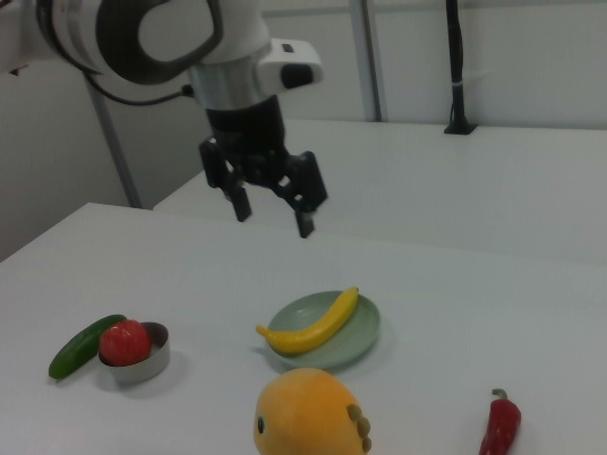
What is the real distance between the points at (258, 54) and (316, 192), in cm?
16.1
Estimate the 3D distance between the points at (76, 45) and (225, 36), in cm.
12.7
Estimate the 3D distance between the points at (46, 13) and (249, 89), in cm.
18.3
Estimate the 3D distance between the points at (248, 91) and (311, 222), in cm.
17.0
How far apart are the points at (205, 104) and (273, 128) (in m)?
0.072
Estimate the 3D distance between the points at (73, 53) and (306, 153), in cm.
23.7
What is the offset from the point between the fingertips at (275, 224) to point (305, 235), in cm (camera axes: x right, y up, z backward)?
3.7, -1.5, 3.1
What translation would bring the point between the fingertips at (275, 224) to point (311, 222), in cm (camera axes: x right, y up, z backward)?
4.5, 0.0, 3.8
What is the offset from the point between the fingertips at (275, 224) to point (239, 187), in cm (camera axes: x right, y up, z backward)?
-4.2, 4.4, 0.2
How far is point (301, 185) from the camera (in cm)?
72.0
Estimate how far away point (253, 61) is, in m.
0.646
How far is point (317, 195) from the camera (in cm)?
74.1
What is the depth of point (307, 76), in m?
0.675
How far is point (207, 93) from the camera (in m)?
0.659
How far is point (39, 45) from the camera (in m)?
0.613
